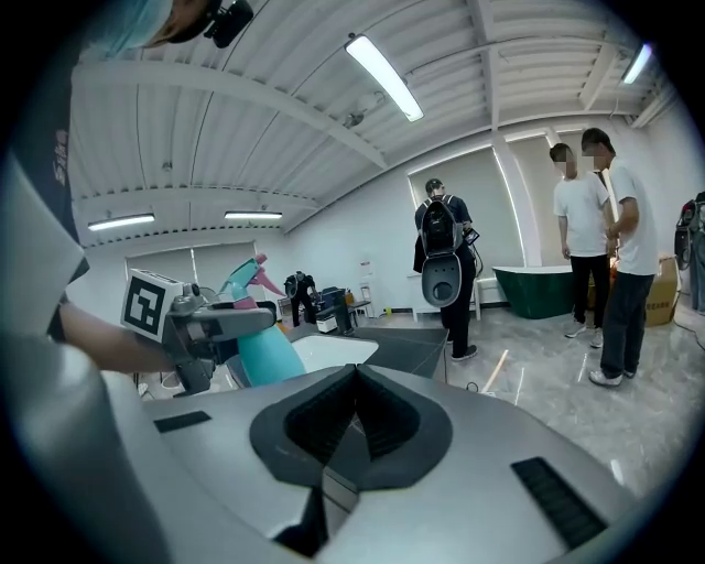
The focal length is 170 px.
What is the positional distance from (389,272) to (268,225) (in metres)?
3.756

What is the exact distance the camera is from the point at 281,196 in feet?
10.037

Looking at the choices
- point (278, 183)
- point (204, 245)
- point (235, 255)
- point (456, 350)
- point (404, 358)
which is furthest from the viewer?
point (235, 255)

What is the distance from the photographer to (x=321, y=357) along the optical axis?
53.0 centimetres

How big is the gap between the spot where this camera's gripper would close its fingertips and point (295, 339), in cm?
75.7

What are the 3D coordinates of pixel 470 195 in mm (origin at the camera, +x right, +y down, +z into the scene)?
(1918, -1436, 2246)

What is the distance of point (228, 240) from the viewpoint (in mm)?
3748

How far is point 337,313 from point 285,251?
16.017ft

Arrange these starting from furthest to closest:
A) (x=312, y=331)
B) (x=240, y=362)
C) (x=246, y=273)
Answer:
(x=312, y=331) > (x=240, y=362) > (x=246, y=273)

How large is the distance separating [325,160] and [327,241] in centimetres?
198.6

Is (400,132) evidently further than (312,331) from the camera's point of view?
Yes

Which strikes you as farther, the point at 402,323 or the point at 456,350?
the point at 402,323

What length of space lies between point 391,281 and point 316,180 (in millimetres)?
2530

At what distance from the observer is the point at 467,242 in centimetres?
120.0

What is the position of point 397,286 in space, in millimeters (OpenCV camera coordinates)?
(842, 98, 3263)

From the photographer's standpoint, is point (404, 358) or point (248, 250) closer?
point (404, 358)

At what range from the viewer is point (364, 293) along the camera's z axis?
320.1 cm

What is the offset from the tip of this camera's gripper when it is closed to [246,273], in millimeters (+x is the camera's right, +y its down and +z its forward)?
(-141, -64, 97)

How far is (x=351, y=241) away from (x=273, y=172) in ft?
6.871

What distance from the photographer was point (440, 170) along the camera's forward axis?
2.442 m

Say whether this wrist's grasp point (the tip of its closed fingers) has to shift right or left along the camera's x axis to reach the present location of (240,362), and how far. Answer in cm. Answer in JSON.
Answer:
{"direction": "left", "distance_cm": 46.8}

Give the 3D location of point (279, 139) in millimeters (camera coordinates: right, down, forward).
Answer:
(-995, -1879, 1676)

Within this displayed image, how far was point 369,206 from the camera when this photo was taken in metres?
3.310

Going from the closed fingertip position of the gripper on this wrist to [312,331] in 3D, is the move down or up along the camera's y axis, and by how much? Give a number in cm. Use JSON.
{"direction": "down", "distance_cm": 20.7}

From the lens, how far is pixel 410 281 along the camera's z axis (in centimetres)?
253.1

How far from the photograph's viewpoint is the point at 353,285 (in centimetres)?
387.0

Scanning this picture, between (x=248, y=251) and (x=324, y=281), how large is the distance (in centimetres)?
236.0
